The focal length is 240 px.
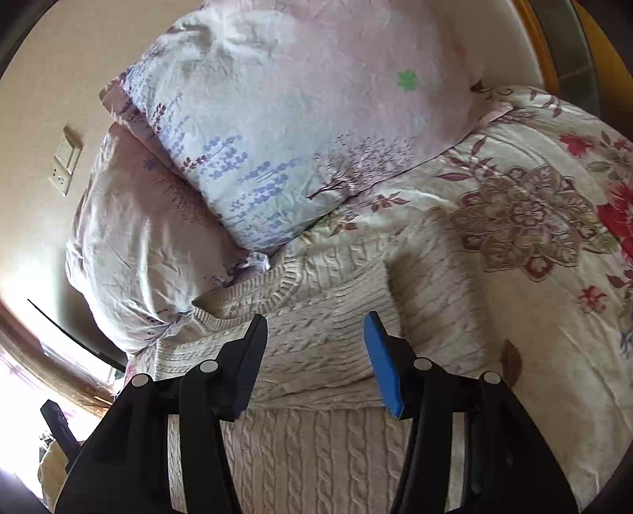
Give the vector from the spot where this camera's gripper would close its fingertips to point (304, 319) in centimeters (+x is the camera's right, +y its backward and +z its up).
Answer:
(-1.1, -8.2, -1.9)

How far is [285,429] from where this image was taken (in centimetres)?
16.1

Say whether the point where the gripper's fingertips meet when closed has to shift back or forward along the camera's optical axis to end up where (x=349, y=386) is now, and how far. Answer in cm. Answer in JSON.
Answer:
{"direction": "forward", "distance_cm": 2.2}

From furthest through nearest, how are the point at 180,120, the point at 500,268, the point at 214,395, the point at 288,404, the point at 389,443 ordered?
the point at 180,120
the point at 288,404
the point at 500,268
the point at 389,443
the point at 214,395

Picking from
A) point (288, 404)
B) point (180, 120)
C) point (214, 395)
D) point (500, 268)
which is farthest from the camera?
point (180, 120)

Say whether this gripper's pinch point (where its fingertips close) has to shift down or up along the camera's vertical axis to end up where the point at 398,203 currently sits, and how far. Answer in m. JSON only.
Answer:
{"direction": "up", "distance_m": 0.096}

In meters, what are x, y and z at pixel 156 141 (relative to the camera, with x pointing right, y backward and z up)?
(-0.231, -0.269, 0.168)

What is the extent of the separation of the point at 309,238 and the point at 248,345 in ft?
0.76

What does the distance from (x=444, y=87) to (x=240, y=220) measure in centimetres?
29.7

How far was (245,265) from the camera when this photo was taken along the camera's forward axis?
13.93 inches

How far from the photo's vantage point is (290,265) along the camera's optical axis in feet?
0.96

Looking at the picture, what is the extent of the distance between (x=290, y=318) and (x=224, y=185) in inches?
6.97

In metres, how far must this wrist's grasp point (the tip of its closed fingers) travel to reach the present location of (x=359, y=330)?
0.05

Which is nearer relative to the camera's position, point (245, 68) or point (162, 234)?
point (245, 68)

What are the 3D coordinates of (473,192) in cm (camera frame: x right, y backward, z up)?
(15.5, -19.8, 6.4)

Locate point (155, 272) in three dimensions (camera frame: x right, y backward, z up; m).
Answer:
(-0.247, -0.317, -0.024)

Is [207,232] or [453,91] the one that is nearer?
[453,91]

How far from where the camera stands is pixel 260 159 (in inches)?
9.61

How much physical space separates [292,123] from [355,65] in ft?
0.28

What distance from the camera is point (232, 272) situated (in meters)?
0.36

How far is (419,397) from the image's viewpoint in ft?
0.21

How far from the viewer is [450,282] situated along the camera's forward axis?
0.471ft

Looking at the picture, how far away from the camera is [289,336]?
209 mm

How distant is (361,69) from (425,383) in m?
0.24

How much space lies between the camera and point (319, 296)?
21.4 centimetres

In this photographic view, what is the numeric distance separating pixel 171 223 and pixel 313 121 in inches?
9.20

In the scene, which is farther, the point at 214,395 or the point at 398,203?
the point at 398,203
